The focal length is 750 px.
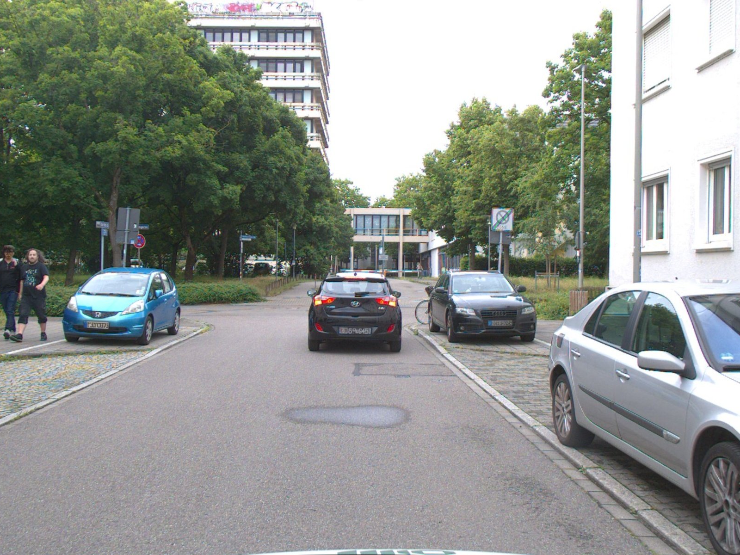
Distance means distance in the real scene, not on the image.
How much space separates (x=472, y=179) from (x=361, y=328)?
40805mm

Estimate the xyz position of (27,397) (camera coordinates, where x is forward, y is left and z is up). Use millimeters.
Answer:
(9471, 4378, -1468)

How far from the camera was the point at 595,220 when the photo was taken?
171 ft

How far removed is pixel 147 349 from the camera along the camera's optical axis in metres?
14.7

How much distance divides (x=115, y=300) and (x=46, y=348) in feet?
5.40

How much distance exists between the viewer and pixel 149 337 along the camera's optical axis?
50.6 feet

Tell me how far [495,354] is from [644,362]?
29.4 ft

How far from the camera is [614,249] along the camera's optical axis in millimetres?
17760

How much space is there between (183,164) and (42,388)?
27.2m

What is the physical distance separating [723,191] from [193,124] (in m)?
25.7

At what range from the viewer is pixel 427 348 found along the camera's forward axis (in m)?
14.9

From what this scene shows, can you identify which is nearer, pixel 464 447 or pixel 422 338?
pixel 464 447

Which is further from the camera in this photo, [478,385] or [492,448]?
[478,385]

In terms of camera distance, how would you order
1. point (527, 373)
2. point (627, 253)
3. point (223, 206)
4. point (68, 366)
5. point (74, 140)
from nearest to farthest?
1. point (527, 373)
2. point (68, 366)
3. point (627, 253)
4. point (74, 140)
5. point (223, 206)

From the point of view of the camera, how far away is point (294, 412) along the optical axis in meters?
7.99

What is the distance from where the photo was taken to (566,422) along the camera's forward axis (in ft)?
22.5

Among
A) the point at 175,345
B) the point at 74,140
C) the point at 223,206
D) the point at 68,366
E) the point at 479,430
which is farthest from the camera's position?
the point at 223,206

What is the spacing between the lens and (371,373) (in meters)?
11.1

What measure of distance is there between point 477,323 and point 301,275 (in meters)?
47.1

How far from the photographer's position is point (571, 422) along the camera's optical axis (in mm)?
6832

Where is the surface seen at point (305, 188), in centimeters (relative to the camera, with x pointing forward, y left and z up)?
(3974, 345, 452)

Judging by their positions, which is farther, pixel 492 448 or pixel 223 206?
pixel 223 206

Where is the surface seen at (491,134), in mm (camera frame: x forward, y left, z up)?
(52184, -8486, 9510)
